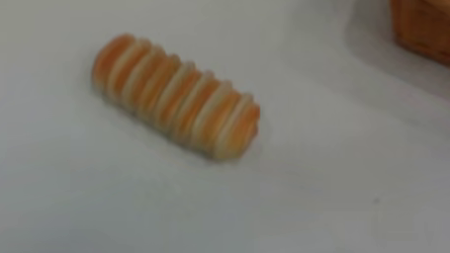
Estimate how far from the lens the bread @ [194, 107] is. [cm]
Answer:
44.9 centimetres.
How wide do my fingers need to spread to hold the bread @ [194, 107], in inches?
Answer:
I'd estimate 2.2 inches.
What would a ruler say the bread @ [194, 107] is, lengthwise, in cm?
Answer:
About 13.4 centimetres.
